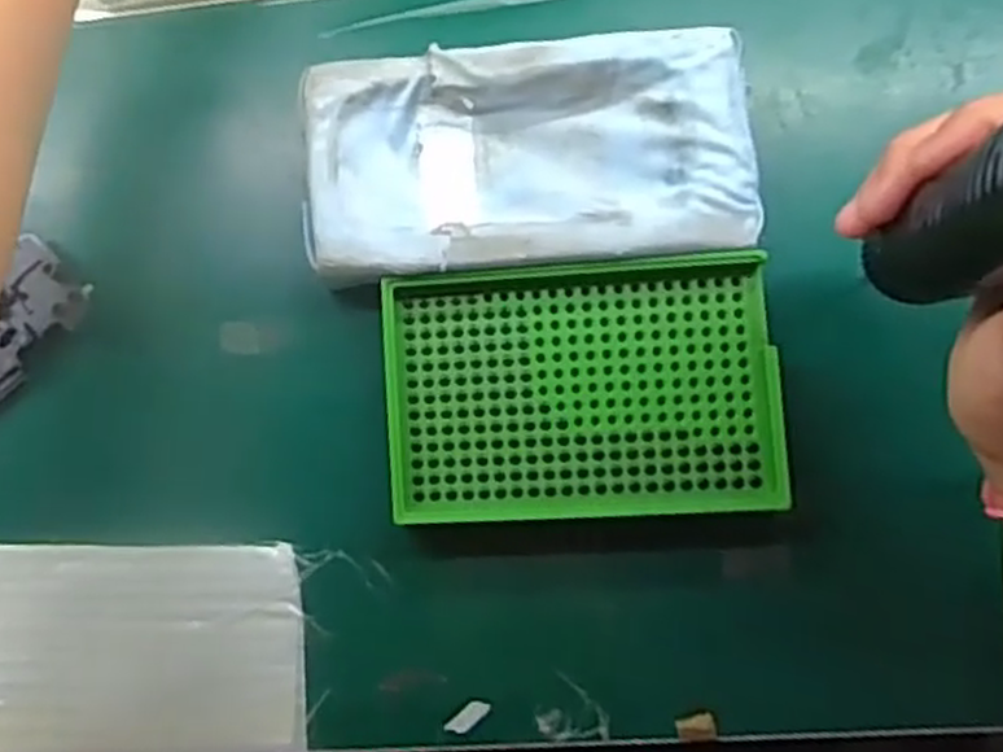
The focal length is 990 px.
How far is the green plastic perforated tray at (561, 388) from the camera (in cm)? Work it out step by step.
Edge pixels: (386, 400), (780, 380)
Physical span ~ 14.4 cm
Apparent span = sqrt((780 - 386)**2 + (400 - 380)**2) = 395 px
Distance = focal length * physical span / apparent span = 990 * 14.4 / 395 = 36.1 cm
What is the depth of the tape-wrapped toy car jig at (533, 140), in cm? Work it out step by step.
Edge pixels: (305, 175), (751, 131)
Physical span ~ 16.6 cm
Apparent span = sqrt((751 - 305)**2 + (175 - 131)**2) = 448 px
Distance = focal length * physical span / apparent span = 990 * 16.6 / 448 = 36.7 cm
